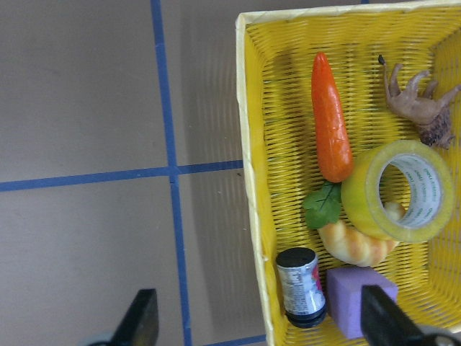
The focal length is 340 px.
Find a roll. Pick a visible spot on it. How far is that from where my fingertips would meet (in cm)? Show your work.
Where the fingertips would meet: at (256, 293), depth ≈ 16.0 cm
Roll: at (426, 172), depth ≈ 37.5 cm
Ahead = object depth − fingertip depth = 37.5 − 16.0 = 21.5 cm
Right of the fingertips ≈ 20.7 cm
Down from the fingertips ≈ -5.8 cm
Distance = √(ahead² + right² + down²) = √(21.5² + 20.7² + (-5.8)²) = 30.4 cm
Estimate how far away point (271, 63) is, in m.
0.370
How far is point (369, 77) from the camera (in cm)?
39.3
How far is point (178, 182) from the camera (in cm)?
38.8
